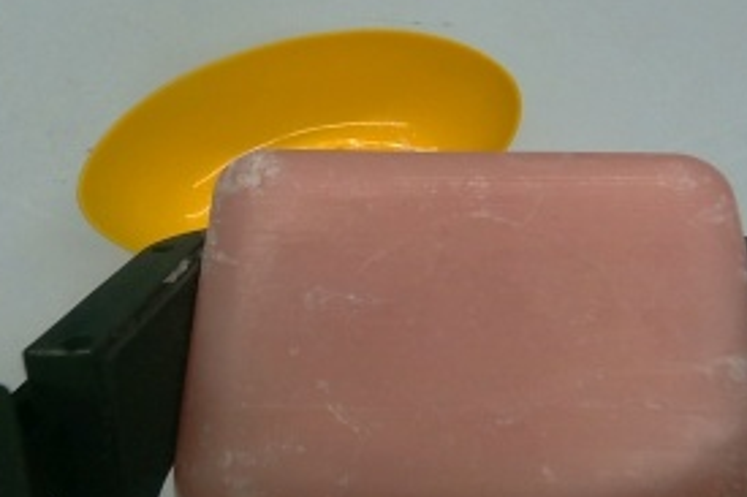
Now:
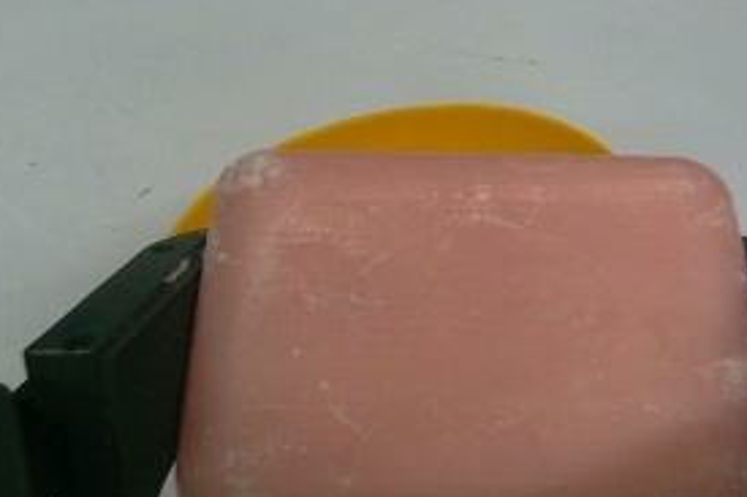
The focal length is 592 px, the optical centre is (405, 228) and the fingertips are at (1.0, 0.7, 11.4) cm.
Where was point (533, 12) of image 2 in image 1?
out of view
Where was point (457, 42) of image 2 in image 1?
[378, 11]
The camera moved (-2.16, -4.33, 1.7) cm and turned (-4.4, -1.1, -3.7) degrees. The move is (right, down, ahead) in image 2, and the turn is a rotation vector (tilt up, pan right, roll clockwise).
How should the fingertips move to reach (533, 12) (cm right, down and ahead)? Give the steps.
In image 1: out of view, so can't triangulate
Depth ≈ 25.6 cm
Right of the camera = (x - centre x) · depth / focal length = (533 - 405) · 25.6 / 592 = 5.5 cm
Down from the camera = (y - centre y) · depth / focal length = (12 - 228) · 25.6 / 592 = -9.3 cm
Offset = (right, down, depth) - fingertips = (5.5, -9.3, 25.6) - (1.0, 0.7, 11.4) = (4.5, -10.0, 14.2) cm
Between the fingers? no
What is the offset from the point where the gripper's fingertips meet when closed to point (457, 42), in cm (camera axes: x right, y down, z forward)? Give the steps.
In image 1: (378, 11)
Lens distortion: small
With the camera's turn undone = (378, 11) rotated by (4.4, 1.1, 3.7) degrees = (405, -43)
Parallax in y = -43 - 42 = -85 px
Pixels from centre = -43 - 228 = -271 px
Depth = (focal length · move down - pixels from centre · move ahead) / parallax = (592 · (-4.33) - (-271) · 1.7) / (-85) = (-2563.36 - (-460.7)) / (-85) = -2102.66 / (-85) = 24.7 cm
Right of the camera = (x - centre x) · depth / focal length = (457 - 405) · 24.7 / 592 = 2.2 cm
Down from the camera = (y - centre y) · depth / focal length = (42 - 228) · 24.7 / 592 = -7.8 cm
Offset = (right, down, depth) - fingertips = (2.2, -7.8, 24.7) - (1.0, 0.7, 11.4) = (1.2, -8.5, 13.3) cm
Between the fingers? no
